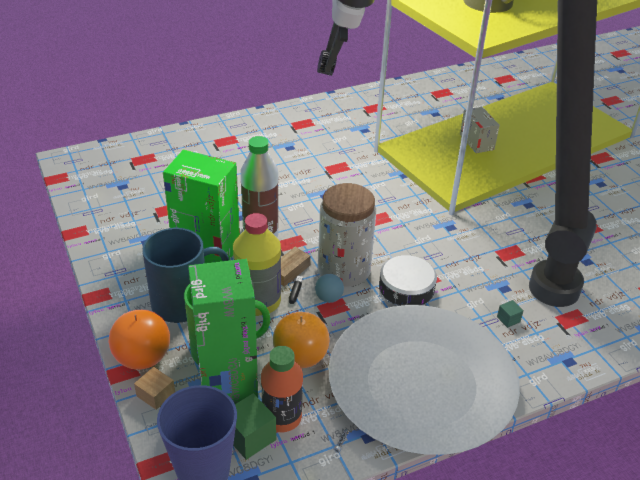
I wonder if the block at (253, 426) is further away from the camera than the box at (204, 199). Answer in JSON. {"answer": false}
I wonder if the spot at (14, 173) is further away from the camera than the cube at (510, 313). Answer in JSON. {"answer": true}
I wonder if the spot at (86, 427) is further away from the camera than the spot at (419, 352). Answer in JSON. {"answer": true}
I wonder if the spot at (237, 355) is further away from the camera than the spot at (437, 297). Answer in JSON. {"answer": false}
How far is the plate at (424, 379) from where the picture was taken? Use inches. Answer in JSON. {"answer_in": 42.5}
